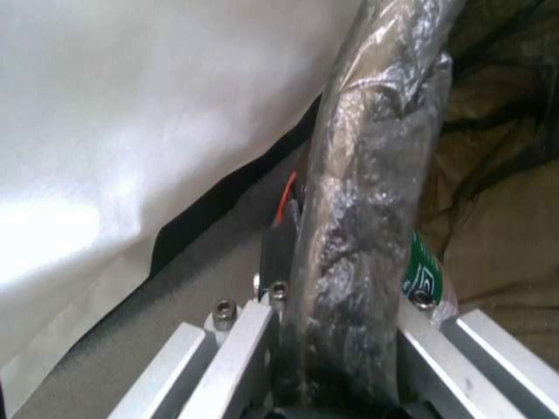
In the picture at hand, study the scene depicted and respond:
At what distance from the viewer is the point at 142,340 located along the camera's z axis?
26.4cm

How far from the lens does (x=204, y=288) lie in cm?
28.6

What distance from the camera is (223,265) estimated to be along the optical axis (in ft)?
0.96

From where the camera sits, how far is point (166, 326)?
0.27 m

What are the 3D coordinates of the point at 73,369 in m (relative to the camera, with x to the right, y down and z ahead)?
(-0.178, 0.103, 0.244)

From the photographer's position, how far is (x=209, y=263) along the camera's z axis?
0.957 ft

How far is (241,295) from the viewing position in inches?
11.93

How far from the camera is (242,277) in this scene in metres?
0.30

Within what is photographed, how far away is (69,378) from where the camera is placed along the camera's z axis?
0.802 ft

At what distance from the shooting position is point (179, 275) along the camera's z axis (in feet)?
0.94
